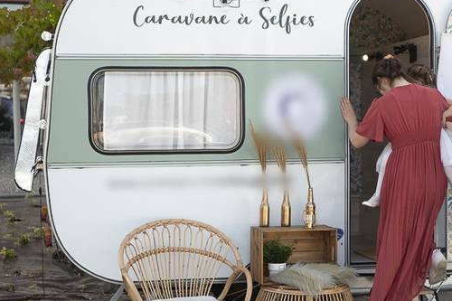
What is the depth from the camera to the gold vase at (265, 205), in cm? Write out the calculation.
Edge pixels: (264, 188), (264, 227)
Actual span across the line of sight: about 26.8 cm
Span in the image = 227 - 188 = 39 px
Focal length: about 1010 px
Distance = focal length * actual span / span in the image = 1010 * 26.8 / 39 = 694.1 cm
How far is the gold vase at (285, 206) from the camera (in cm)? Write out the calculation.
Edge pixels: (286, 190), (285, 226)
Actual span across the line of sight: about 25.9 cm
Span in the image = sqrt((286 - 285)^2 + (226 - 190)^2) = 36 px
Distance = focal length * actual span / span in the image = 1010 * 25.9 / 36 = 726.6 cm
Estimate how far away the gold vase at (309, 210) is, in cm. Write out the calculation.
Edge pixels: (310, 187), (309, 228)
Actual span across the line of sight: about 28.6 cm
Span in the image = sqrt((310 - 309)^2 + (228 - 187)^2) = 41 px
Distance = focal length * actual span / span in the image = 1010 * 28.6 / 41 = 704.5 cm
